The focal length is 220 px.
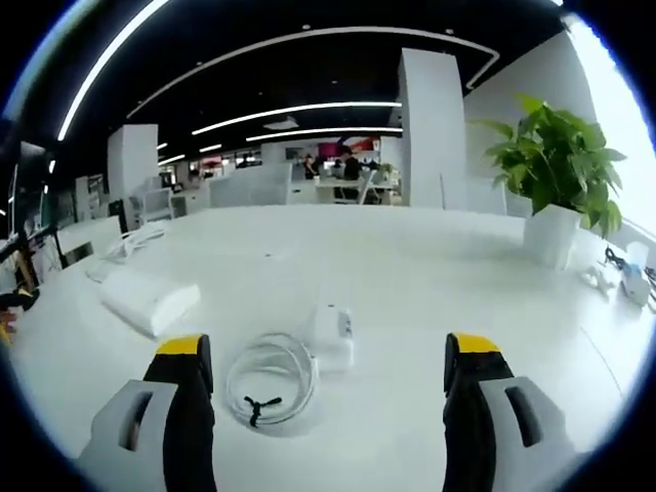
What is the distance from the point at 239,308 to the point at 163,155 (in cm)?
638.8

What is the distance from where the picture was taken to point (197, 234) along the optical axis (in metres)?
0.556

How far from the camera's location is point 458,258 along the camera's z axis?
1.154 ft

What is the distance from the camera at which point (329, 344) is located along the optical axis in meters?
0.142

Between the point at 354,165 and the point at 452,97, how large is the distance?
1.841 m

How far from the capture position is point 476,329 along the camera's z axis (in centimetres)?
17.7

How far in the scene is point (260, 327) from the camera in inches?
8.09

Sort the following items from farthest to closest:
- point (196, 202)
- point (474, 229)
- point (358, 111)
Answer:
point (358, 111)
point (196, 202)
point (474, 229)

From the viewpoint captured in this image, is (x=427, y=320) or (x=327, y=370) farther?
(x=427, y=320)

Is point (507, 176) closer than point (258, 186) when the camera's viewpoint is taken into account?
Yes

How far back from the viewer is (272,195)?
111.4cm

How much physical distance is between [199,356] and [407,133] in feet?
9.567

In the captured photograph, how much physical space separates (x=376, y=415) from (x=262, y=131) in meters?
5.324

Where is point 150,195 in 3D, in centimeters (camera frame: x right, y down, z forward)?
(-245.1, -69.2, 219.9)

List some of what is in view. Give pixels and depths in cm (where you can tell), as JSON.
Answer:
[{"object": "potted green plant", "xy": [559, 185]}, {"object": "white charger", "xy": [332, 331], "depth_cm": 15.2}, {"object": "power strip", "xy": [150, 298], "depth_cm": 18.6}]

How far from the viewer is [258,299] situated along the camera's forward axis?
0.836 ft

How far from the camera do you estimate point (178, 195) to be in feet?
8.750

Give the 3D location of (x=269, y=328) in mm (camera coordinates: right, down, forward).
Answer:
(-60, 85, 205)
